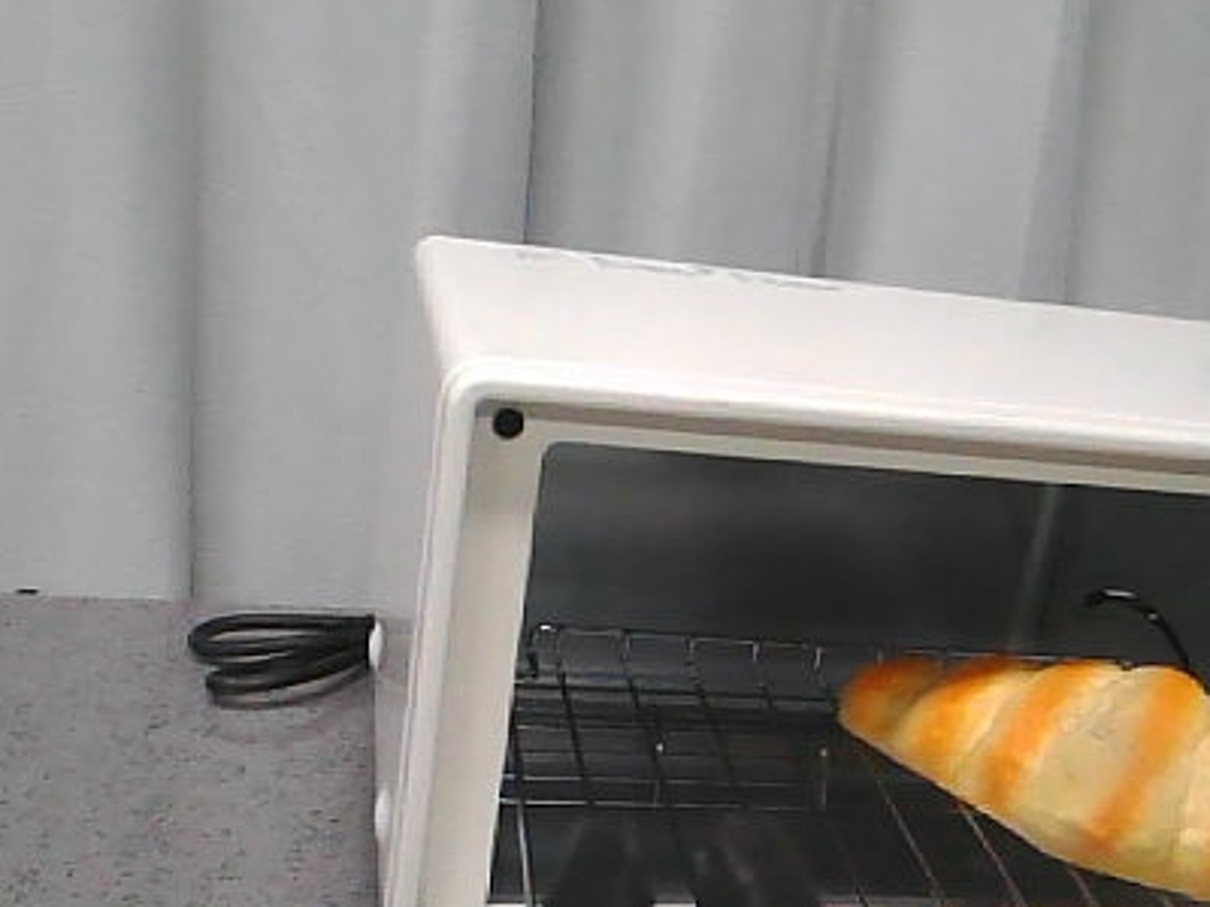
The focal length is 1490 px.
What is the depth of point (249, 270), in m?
0.693
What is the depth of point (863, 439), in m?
0.385
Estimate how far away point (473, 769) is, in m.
0.396
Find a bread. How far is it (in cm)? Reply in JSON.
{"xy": [1114, 766], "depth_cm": 41.7}
